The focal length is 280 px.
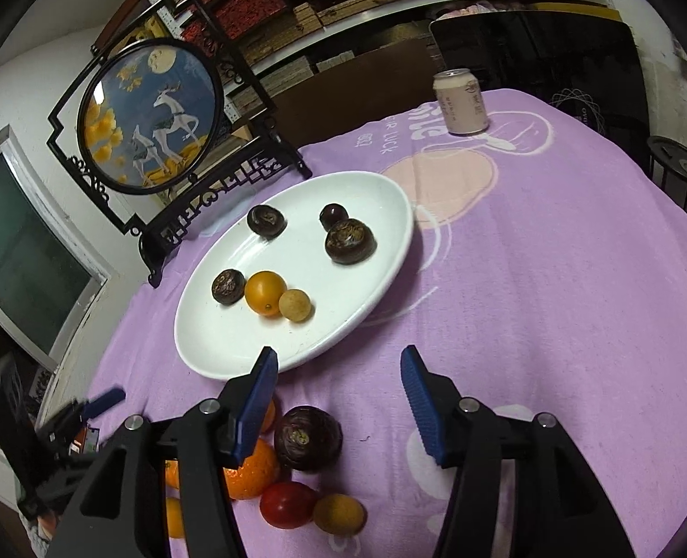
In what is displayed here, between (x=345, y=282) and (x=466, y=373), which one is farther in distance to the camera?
(x=345, y=282)

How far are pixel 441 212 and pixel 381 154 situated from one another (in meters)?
0.196

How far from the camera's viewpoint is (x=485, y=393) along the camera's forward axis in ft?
0.404

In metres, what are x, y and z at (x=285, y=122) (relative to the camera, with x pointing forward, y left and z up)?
(1.041, 0.250, 0.676)

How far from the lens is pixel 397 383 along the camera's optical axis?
15.3cm

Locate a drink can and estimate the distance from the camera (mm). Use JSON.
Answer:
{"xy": [460, 103], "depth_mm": 288}

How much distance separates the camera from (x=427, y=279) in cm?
19.5

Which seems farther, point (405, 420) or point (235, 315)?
point (235, 315)

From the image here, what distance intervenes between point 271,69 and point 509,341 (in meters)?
1.269

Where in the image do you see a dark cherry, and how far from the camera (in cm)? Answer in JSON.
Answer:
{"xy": [332, 215], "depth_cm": 25.7}

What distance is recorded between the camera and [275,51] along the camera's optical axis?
0.810 meters

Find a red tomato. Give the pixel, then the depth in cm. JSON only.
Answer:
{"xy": [287, 504], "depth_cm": 10.5}

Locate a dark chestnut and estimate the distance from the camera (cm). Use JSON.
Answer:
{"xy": [308, 437], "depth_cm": 13.5}

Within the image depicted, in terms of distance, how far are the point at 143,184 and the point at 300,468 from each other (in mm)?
545

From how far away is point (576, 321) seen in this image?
0.117 metres

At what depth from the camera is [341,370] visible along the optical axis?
17.7 centimetres

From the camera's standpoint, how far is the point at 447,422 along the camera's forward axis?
0.070 m

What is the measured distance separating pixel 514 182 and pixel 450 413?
0.751 ft

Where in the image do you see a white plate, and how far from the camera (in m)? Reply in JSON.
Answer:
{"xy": [381, 285], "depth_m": 0.164}

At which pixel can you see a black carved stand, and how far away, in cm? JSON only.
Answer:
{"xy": [151, 118], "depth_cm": 34.8}

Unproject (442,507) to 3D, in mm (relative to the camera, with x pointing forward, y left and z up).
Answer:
(94, -48, -111)

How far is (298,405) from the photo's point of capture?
0.171 meters

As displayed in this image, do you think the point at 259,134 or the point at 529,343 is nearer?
the point at 529,343
